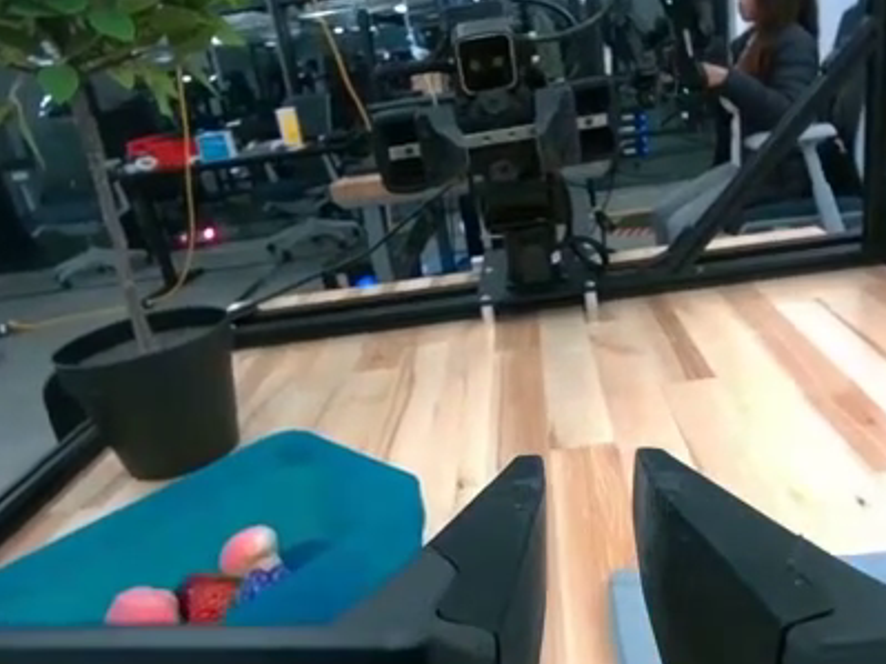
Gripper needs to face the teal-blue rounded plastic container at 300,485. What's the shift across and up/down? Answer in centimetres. left 13.9 cm; down 15.9 cm
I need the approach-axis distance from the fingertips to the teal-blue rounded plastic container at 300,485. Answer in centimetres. roughly 27.5 cm
